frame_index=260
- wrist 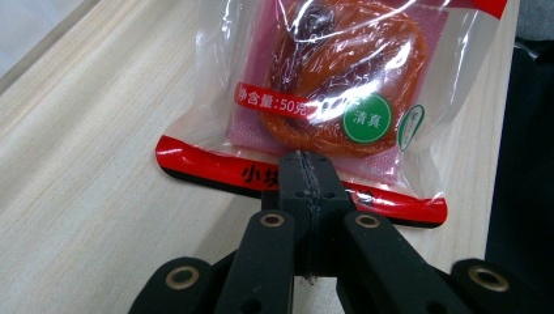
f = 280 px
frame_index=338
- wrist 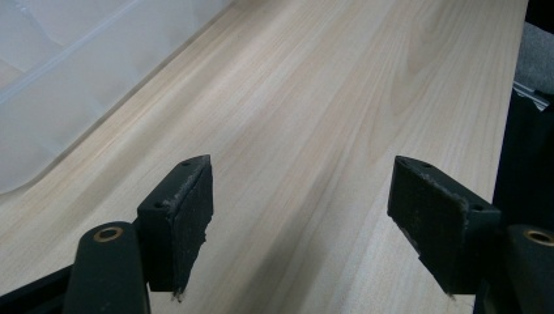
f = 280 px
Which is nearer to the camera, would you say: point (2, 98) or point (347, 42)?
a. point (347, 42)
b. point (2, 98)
b
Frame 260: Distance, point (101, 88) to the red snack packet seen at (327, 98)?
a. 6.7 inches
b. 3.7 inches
b
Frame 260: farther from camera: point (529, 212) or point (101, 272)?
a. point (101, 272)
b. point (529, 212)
b
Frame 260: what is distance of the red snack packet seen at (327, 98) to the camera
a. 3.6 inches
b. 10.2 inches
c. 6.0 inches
a
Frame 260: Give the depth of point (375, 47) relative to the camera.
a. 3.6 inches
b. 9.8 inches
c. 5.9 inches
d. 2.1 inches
a
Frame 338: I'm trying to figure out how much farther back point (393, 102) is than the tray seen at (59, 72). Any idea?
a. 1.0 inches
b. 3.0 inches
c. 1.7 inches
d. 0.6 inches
b
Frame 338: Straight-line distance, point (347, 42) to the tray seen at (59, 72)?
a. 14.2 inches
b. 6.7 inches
b
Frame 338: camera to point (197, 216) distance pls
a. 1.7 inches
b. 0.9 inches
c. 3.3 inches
c
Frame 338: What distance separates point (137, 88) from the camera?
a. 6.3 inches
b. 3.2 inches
a
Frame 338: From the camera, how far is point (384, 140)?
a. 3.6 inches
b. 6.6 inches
b
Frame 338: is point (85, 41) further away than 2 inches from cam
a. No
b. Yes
b
